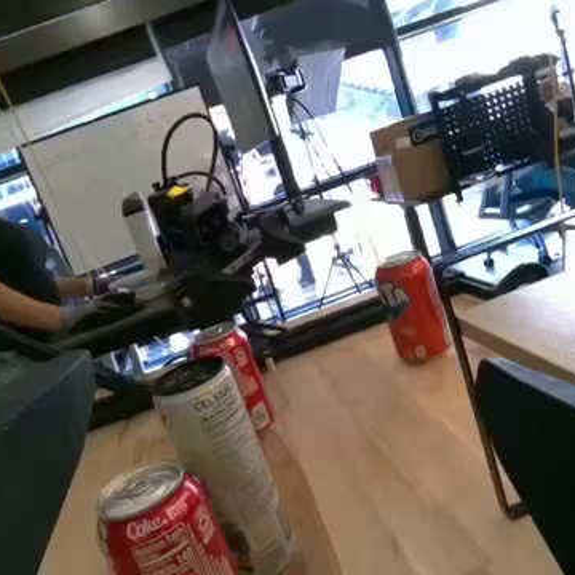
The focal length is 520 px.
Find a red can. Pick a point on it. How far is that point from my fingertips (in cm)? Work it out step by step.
Where the fingertips would meet: pixel (299, 378), depth ≈ 10.9 cm
Red can: pixel (406, 286), depth ≈ 59.2 cm
Ahead = object depth - fingertip depth = 59.2 - 10.9 = 48.3 cm
Right of the fingertips ≈ 16.8 cm
Down from the fingertips ≈ -2.2 cm
Straight-line distance = sqrt(ahead^2 + right^2 + down^2) = sqrt(48.3^2 + 16.8^2 + (-2.2)^2) = 51.2 cm
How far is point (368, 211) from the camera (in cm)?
348.6
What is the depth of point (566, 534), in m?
0.084
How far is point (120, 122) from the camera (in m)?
3.383
